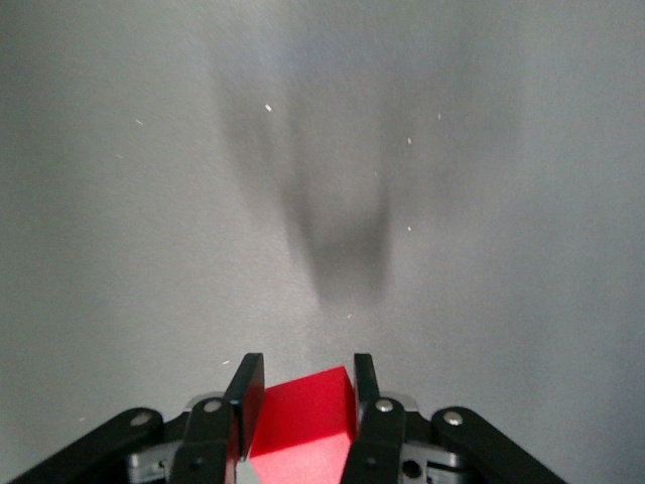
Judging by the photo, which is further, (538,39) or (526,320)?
(526,320)

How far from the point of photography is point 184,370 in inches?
9.19

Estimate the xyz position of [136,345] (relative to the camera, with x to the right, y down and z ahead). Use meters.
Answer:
(-0.111, 0.060, 0.228)

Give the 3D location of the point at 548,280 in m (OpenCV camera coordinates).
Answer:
(0.123, 0.020, 0.213)

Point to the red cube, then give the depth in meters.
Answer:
[302,418], 0.137 meters

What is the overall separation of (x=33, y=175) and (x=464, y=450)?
0.229 m

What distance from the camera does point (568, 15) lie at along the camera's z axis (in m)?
0.174

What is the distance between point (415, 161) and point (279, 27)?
0.294 feet

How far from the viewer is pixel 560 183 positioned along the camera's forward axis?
197 millimetres

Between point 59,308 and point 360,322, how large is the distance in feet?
0.564

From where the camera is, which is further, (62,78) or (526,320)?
(526,320)

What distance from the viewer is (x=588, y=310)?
218mm

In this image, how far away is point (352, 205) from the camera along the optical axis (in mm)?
202

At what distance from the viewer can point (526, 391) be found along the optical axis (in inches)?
9.23

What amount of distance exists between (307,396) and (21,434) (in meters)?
0.225

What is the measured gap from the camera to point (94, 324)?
8.82 inches

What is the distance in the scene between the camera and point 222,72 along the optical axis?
7.22 inches
